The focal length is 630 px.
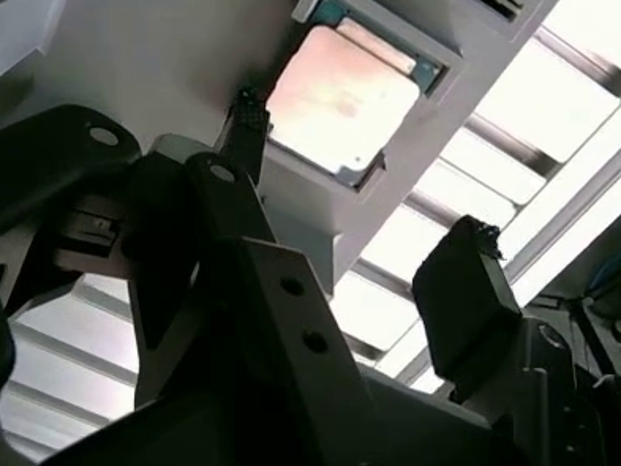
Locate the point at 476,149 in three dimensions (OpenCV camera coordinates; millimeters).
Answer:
(65, -33, 244)

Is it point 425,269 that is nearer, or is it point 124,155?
point 124,155

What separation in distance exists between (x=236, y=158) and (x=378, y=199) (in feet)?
0.439

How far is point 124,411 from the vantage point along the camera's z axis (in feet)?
1.083

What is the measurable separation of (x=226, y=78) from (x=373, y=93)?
0.053 metres

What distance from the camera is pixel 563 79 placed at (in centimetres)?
22.8

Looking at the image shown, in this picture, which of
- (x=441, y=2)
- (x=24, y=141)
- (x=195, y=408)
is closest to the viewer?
(x=195, y=408)

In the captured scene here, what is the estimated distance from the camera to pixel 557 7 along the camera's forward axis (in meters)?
0.214

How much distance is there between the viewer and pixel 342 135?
0.219 metres

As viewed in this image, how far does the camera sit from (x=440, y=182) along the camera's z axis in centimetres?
25.3

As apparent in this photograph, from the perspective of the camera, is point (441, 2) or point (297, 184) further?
point (297, 184)

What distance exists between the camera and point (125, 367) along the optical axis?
12.33 inches

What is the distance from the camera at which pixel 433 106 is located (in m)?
0.227

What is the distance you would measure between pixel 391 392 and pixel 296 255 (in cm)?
2.4

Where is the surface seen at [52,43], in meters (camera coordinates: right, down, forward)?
(-0.090, -0.066, 0.218)

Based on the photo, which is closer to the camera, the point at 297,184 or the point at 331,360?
the point at 331,360

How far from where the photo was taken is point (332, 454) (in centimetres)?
6.5

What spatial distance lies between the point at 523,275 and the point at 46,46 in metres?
0.213

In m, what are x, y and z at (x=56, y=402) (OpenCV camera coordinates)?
(-0.134, 0.089, 0.329)

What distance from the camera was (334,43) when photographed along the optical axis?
20.1 cm

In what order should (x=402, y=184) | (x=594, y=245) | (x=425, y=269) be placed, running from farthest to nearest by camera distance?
(x=594, y=245) > (x=402, y=184) > (x=425, y=269)

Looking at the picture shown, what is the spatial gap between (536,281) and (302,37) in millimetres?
153

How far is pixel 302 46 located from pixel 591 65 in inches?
4.22
